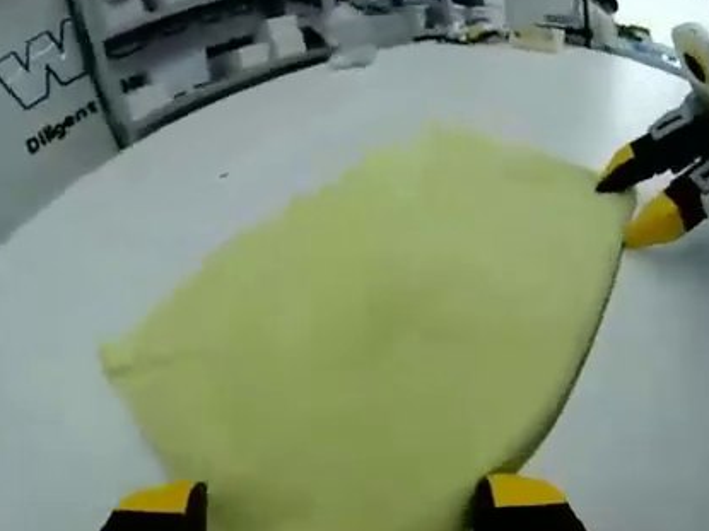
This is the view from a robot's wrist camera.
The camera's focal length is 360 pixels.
The point at (576, 48) is at a depth of 1231 mm.
From where the picture was taken, the point at (98, 323) is about 225 mm away.
Seen from the camera, the point at (267, 415) lies at a depth of 143 mm.
The estimated depth of the point at (263, 217) from the camera is 285 mm.
The estimated depth of the point at (241, 321) from the camera is 190 mm.
